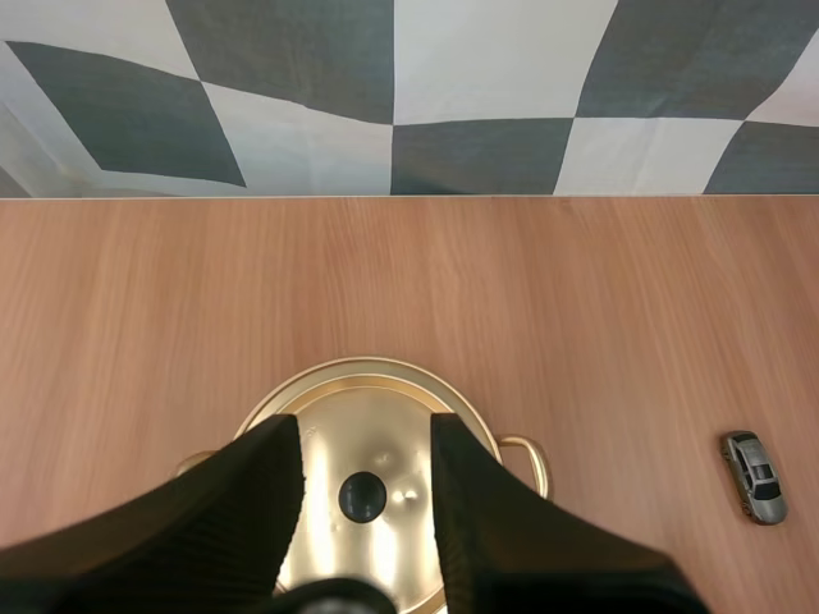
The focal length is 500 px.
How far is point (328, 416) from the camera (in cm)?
31.5
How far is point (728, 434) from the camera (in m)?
0.392
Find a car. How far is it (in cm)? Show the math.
Pixel: (754, 477)
Opposite edges: (736, 485), (774, 470)
Apparent size = sqrt((774 - 736)^2 + (485 - 470)^2) = 41 px
Real size: about 2.9 cm
Distance = focal length * real size / apparent size = 500 * 2.9 / 41 = 35.4 cm
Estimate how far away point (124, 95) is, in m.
0.422
